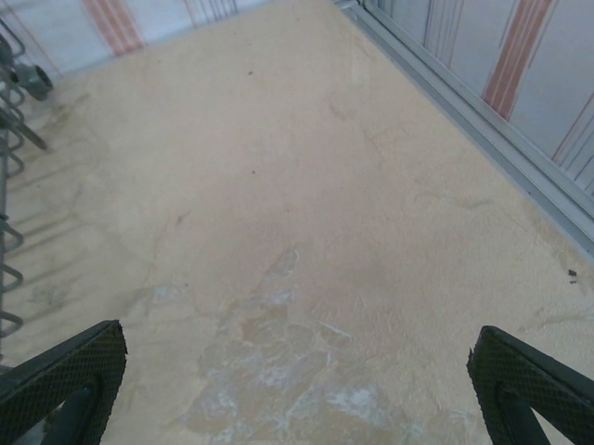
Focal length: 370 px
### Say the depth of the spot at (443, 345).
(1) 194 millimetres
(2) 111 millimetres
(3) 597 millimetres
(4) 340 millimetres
1

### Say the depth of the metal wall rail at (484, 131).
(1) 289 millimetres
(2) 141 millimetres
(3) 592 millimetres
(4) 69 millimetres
1

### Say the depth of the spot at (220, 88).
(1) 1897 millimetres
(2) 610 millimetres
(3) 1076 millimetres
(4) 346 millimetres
4

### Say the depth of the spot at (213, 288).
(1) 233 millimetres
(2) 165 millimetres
1

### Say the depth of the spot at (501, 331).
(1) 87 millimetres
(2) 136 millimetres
1

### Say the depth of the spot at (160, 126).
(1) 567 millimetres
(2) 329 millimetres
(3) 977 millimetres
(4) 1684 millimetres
2

